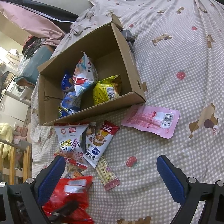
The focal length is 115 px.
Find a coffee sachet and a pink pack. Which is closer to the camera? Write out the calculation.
Coffee sachet: at (100, 145), depth ≈ 23.2 cm
Pink pack: at (151, 120), depth ≈ 20.5 cm
Compare the depths: 20.5 < 23.2
Closer to the camera: pink pack
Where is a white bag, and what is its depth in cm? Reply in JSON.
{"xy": [71, 138], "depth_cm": 25.9}
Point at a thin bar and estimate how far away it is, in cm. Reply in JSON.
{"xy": [108, 175], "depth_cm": 21.7}
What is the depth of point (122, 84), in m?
0.27
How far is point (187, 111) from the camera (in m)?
0.17
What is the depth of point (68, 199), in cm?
14.8
